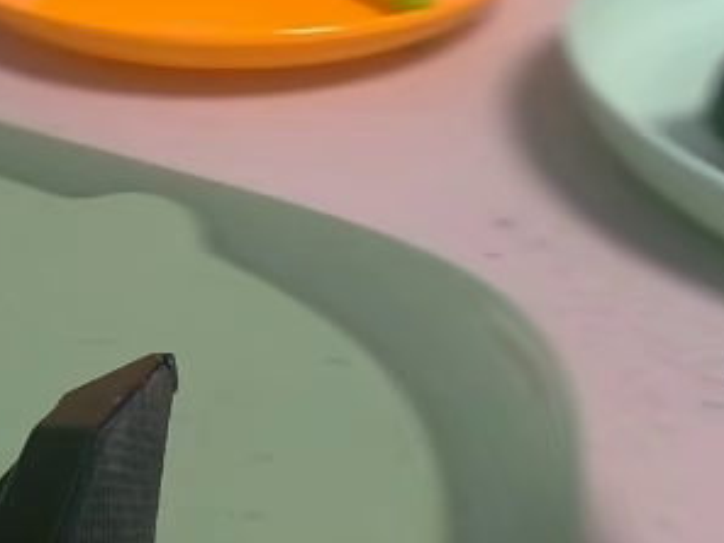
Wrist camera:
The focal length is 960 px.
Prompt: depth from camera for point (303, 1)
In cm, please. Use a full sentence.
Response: Point (303, 1) sits 31.4cm from the camera.

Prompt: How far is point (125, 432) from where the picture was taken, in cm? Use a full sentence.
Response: The scene depth at point (125, 432) is 10.5cm.

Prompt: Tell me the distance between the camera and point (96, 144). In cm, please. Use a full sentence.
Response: By my estimate, point (96, 144) is 24.5cm from the camera.

